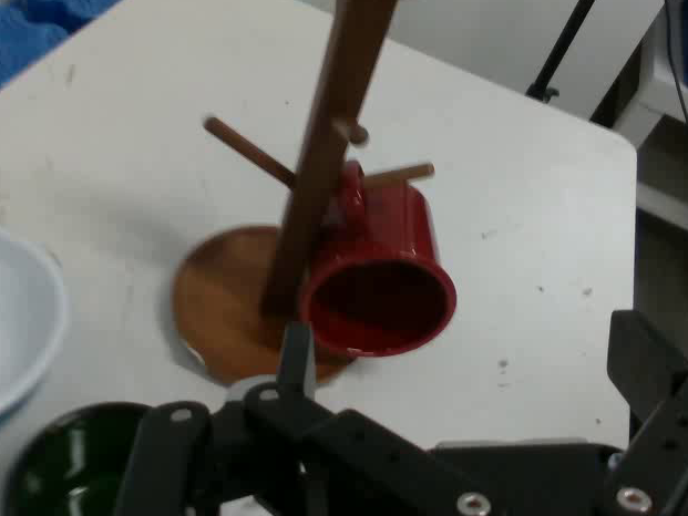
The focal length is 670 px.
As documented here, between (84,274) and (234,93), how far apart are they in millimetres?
259

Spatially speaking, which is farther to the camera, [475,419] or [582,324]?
[582,324]

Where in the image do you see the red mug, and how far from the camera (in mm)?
(379, 281), 485 mm

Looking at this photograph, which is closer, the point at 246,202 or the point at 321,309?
the point at 321,309

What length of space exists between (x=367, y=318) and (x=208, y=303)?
0.111 metres

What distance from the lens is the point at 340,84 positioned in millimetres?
327

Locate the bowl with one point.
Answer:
[19, 315]

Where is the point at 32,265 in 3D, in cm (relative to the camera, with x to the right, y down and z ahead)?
(-19.9, 0.5, 43.3)

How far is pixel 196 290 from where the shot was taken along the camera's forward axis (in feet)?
1.548

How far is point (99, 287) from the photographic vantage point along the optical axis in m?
0.479

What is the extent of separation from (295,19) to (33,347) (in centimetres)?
50.8

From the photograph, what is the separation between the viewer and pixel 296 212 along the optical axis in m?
0.396

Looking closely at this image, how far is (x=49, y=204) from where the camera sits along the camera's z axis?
51.3 cm

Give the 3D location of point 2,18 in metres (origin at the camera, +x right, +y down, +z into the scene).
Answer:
(-0.606, -0.427, 1.203)

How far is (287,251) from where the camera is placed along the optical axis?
422 millimetres

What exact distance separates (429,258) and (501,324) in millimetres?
196

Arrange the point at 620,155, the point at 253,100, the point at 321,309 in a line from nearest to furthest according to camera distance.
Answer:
the point at 321,309, the point at 253,100, the point at 620,155

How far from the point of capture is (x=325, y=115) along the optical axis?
0.342m

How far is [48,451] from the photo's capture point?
0.363 meters
